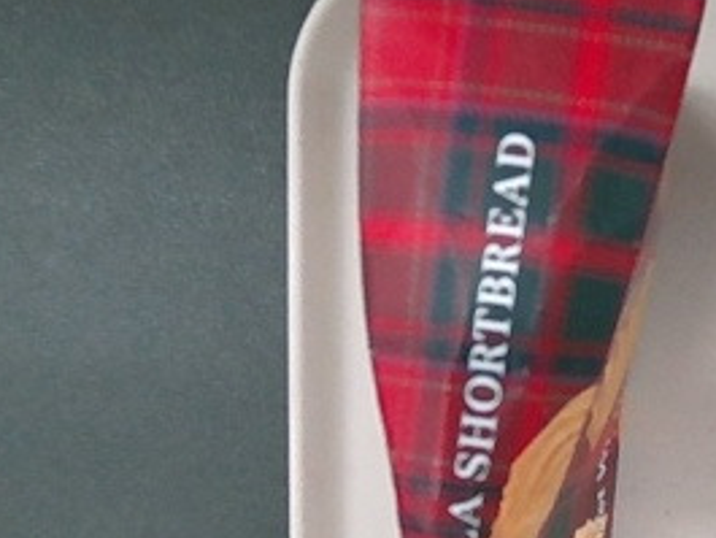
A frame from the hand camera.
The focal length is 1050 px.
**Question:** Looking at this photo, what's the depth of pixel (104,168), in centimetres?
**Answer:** Estimated at 24.5 cm.

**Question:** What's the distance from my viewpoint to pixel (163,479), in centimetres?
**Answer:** Pixel (163,479) sits about 24.2 cm away.

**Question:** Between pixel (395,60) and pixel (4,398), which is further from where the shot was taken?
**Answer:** The farther one is pixel (4,398).

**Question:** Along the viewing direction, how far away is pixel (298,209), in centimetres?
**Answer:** Depth: 23.1 cm.

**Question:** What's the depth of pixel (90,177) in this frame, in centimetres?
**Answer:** I'd estimate 24.6 cm.

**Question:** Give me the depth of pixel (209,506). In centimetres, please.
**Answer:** Pixel (209,506) sits about 24.0 cm away.

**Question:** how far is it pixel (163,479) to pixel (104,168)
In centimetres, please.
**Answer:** It's about 7.0 cm.

